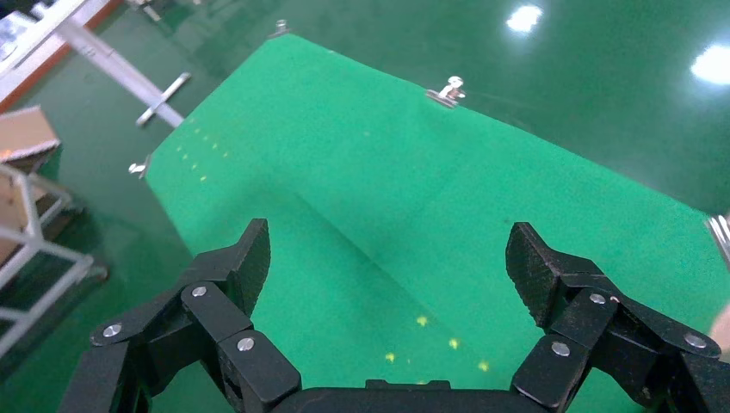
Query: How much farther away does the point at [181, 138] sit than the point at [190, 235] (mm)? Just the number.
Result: 234
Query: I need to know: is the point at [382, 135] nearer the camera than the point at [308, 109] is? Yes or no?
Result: Yes
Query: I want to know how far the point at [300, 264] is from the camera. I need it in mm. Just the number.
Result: 794
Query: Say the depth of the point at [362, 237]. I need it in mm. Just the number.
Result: 755
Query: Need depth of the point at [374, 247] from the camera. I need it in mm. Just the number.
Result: 733
